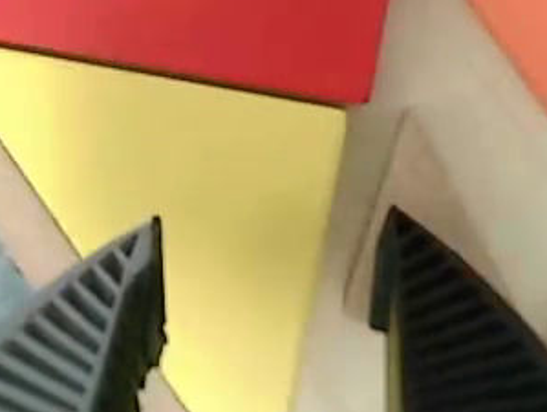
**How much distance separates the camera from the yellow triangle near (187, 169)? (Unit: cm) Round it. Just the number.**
14

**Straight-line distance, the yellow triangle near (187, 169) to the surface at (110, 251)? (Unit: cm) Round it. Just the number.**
3

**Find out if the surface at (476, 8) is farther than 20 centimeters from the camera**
no

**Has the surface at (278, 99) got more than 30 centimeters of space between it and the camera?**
no

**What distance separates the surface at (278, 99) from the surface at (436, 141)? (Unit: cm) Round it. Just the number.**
3

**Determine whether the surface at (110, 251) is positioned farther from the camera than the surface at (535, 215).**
no

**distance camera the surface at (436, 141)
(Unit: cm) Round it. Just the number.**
14

